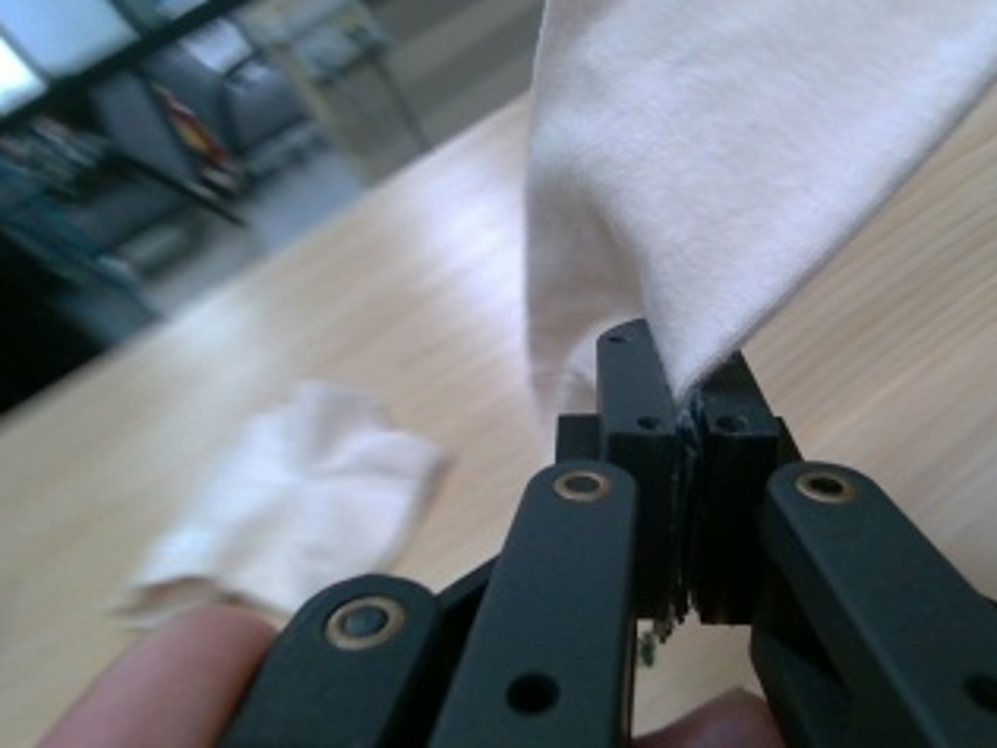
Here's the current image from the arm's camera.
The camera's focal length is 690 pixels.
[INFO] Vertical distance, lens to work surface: 15.3 cm
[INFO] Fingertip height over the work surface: 7.6 cm
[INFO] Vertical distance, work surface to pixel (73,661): 0.0 cm
